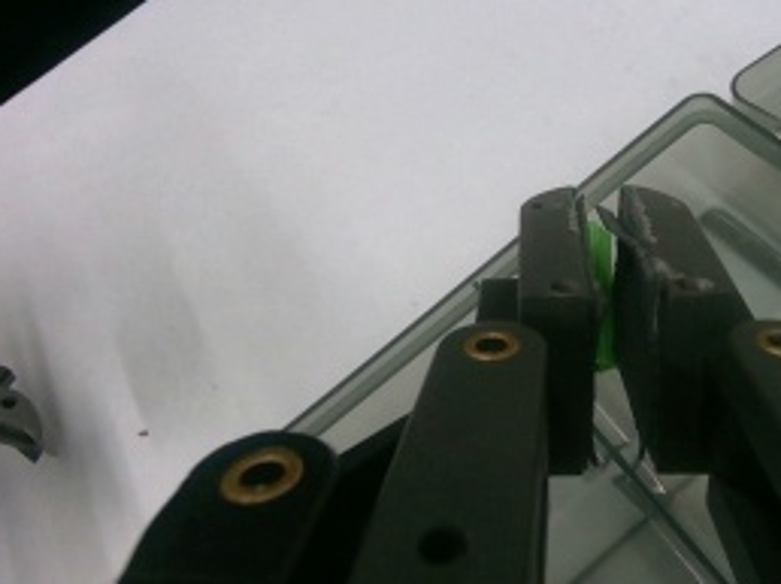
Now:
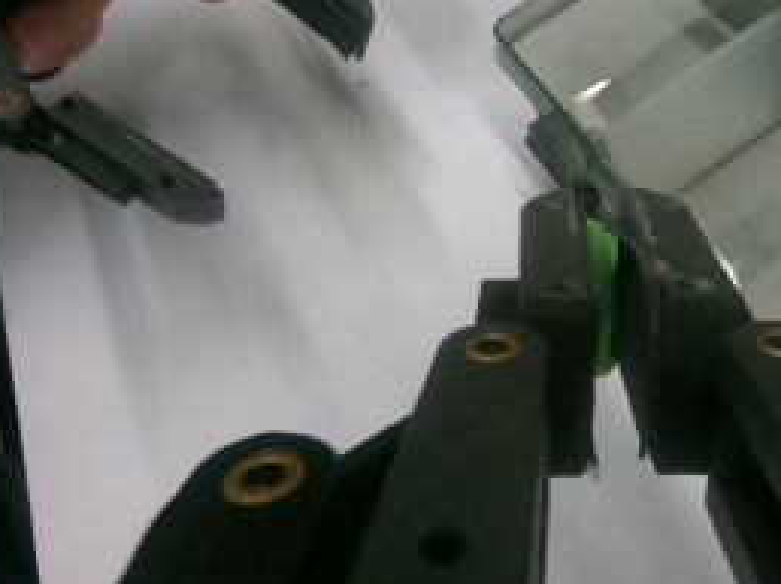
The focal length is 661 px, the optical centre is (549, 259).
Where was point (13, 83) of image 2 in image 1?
out of view
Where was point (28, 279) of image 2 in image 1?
out of view
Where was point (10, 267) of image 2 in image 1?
out of view
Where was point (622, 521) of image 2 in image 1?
out of view
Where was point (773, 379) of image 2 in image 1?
on the gripper
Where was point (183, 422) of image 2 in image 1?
out of view
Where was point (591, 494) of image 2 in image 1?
out of view
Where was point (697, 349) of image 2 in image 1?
on the gripper
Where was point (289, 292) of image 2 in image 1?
out of view
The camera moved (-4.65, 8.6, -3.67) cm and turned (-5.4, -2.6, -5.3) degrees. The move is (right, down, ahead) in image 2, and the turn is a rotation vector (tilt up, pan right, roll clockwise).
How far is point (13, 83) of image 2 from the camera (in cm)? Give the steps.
Match in image 1: out of view, so can't triangulate
Estimated depth ≈ 14.8 cm
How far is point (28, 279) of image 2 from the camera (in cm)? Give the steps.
Match in image 1: out of view, so can't triangulate
Estimated depth ≈ 24.7 cm
